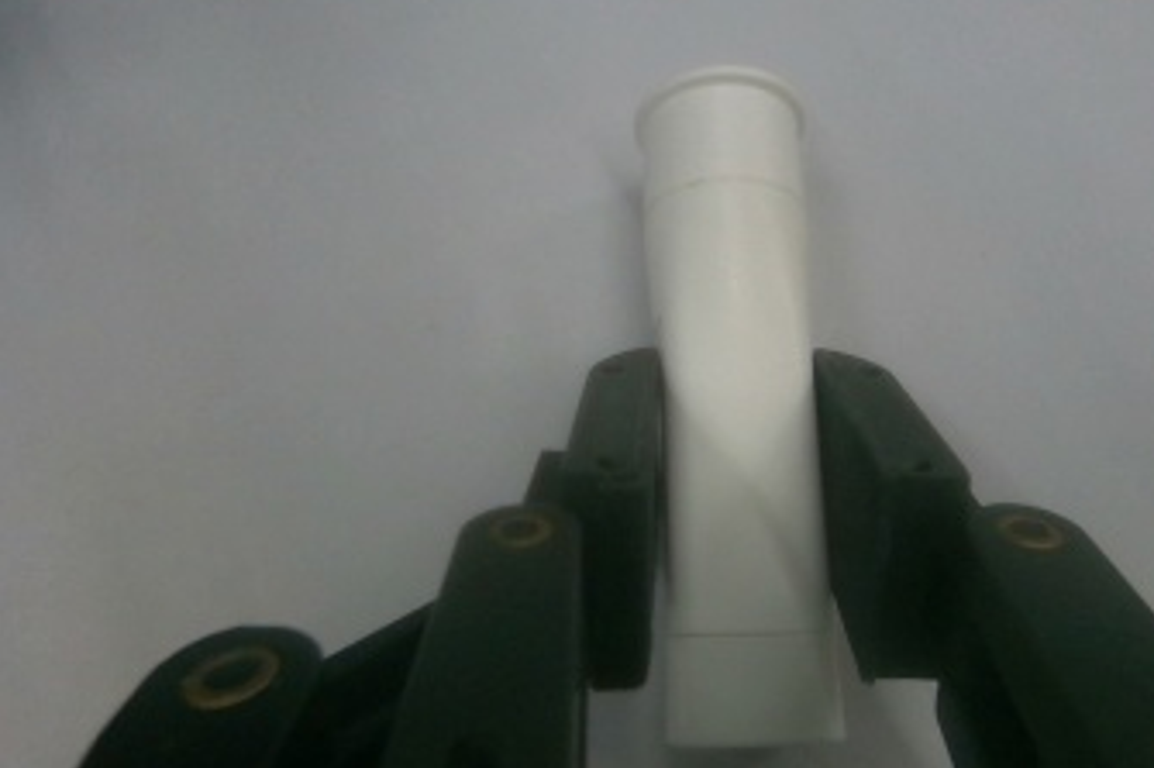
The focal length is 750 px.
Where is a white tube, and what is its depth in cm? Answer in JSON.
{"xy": [752, 683], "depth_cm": 7.4}
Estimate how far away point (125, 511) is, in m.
0.11
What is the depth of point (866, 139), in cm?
13.5
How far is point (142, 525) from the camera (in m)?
0.11
